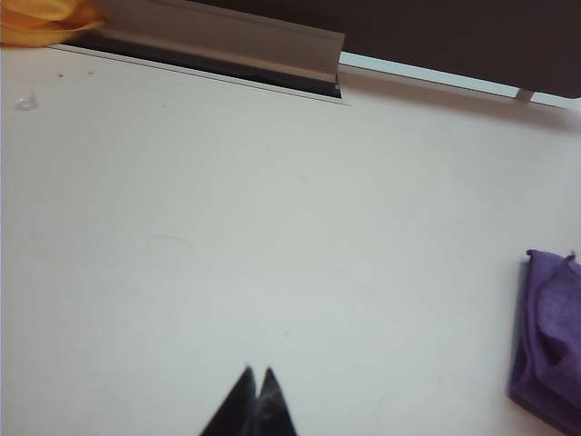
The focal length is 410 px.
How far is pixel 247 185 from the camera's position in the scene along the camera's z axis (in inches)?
13.74

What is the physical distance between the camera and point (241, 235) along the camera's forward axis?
0.300 meters

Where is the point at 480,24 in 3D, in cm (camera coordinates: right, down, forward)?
(25.4, -27.2, 57.8)

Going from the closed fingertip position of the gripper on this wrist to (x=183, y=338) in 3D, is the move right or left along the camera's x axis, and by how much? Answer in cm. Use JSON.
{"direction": "left", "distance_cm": 5.4}

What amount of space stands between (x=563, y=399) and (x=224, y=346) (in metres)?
0.183

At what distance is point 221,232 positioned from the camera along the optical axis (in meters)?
0.298

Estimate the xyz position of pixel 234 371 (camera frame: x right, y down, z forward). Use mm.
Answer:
(-33, 80, 218)

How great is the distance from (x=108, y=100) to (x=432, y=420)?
0.399 metres

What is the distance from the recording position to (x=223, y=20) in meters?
0.565

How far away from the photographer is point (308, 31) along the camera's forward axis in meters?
0.573

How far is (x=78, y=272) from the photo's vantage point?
248 mm

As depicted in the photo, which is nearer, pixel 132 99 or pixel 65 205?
pixel 65 205

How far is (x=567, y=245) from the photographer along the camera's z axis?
1.218ft

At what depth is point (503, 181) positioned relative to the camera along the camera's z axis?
443mm

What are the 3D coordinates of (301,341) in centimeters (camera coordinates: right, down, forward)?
(0.2, 7.1, 24.0)

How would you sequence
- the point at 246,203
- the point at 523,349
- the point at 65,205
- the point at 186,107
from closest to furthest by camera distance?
the point at 523,349
the point at 65,205
the point at 246,203
the point at 186,107

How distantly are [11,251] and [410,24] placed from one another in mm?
551

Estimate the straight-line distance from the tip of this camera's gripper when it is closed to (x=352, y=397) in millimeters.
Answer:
142

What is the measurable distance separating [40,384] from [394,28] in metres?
0.583

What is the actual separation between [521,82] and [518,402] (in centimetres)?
55.6

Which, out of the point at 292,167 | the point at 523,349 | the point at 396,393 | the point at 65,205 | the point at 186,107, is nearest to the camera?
the point at 396,393

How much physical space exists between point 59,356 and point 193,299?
73 mm

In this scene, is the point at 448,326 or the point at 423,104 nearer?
the point at 448,326

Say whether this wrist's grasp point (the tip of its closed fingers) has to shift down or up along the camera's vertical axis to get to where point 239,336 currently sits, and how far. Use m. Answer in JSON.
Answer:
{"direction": "down", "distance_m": 0.029}

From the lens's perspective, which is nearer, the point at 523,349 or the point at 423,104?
the point at 523,349

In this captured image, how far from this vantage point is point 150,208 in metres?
0.304

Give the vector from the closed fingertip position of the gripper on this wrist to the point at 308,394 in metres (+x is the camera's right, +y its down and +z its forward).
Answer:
(0.014, 0.054, 0.121)
